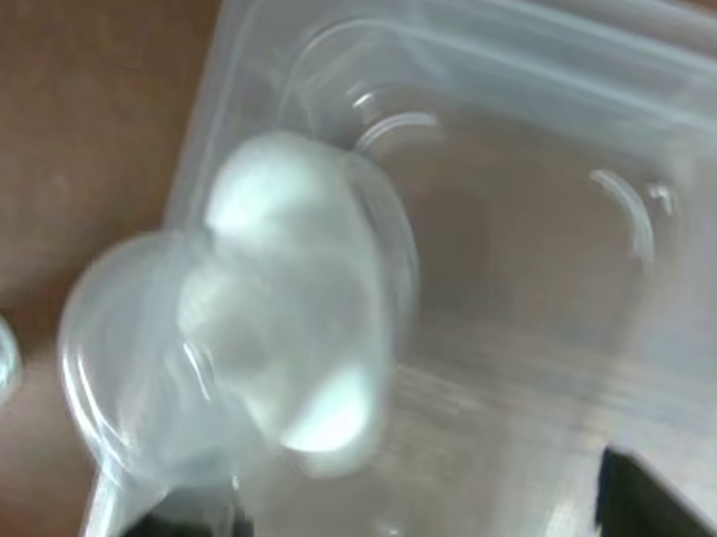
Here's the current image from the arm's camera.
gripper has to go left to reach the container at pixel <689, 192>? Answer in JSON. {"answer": false}
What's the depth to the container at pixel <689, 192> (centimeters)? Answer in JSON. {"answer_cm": 20.2}
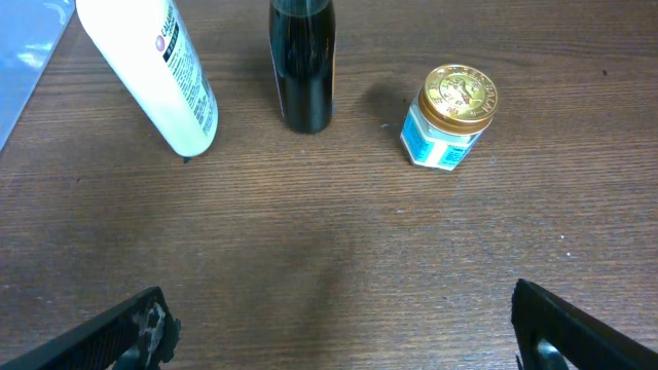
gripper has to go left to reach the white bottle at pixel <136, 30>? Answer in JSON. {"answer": true}
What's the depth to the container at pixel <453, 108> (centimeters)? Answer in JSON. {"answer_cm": 16.2}
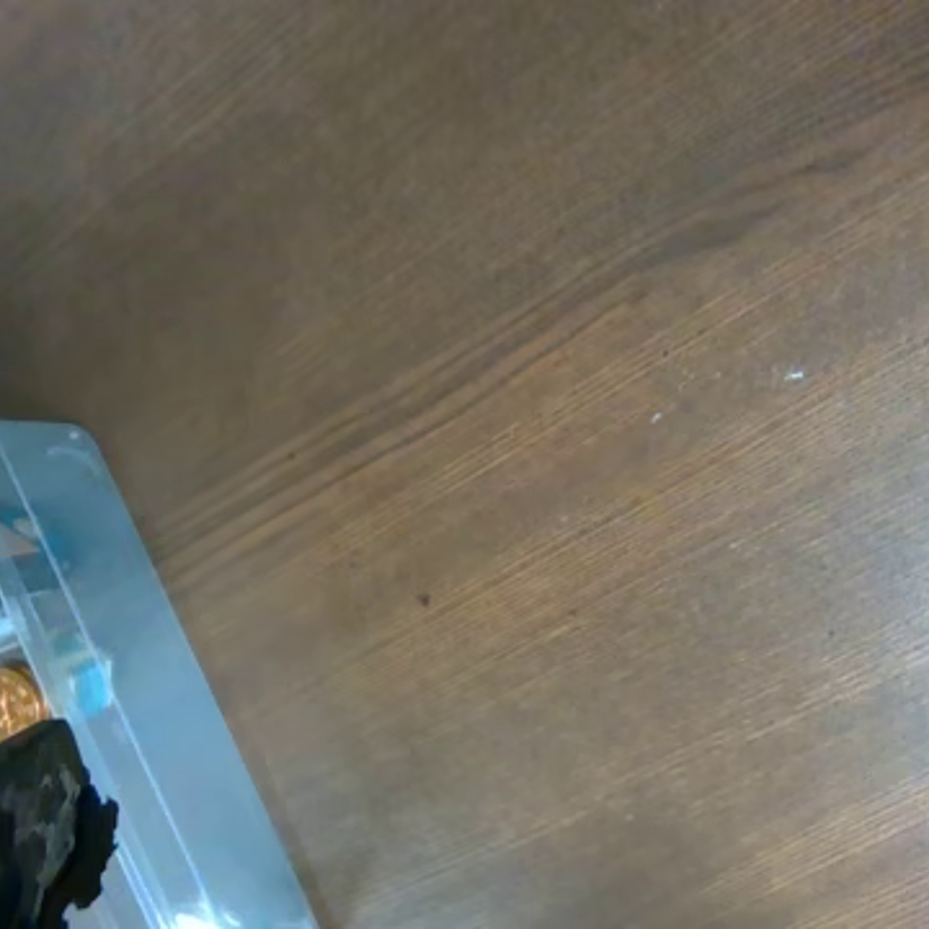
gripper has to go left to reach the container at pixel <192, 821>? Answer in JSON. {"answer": true}
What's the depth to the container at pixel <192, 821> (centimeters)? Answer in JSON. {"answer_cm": 35.1}
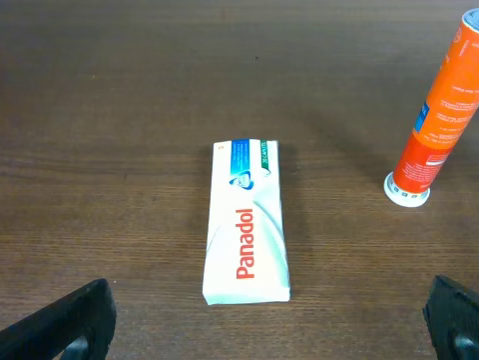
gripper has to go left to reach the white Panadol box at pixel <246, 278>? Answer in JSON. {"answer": true}
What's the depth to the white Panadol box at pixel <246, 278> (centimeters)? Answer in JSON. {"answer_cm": 19.1}
